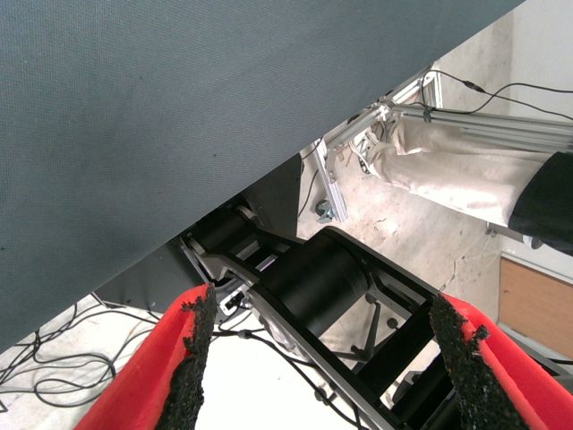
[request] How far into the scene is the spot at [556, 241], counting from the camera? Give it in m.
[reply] The distance from the camera to the spot at [556, 241] is 0.909 m.
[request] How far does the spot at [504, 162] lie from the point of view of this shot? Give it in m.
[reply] The spot at [504, 162] appears at a camera distance of 1.003 m.
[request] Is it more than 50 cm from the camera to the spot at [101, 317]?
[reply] yep
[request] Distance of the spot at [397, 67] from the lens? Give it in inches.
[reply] In camera coordinates, the spot at [397, 67] has a depth of 10.1 in.
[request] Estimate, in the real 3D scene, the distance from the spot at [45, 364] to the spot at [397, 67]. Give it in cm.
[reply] The straight-line distance between the spot at [45, 364] and the spot at [397, 67] is 121.5 cm.
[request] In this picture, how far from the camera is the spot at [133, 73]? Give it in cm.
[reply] The spot at [133, 73] has a depth from the camera of 15.8 cm.
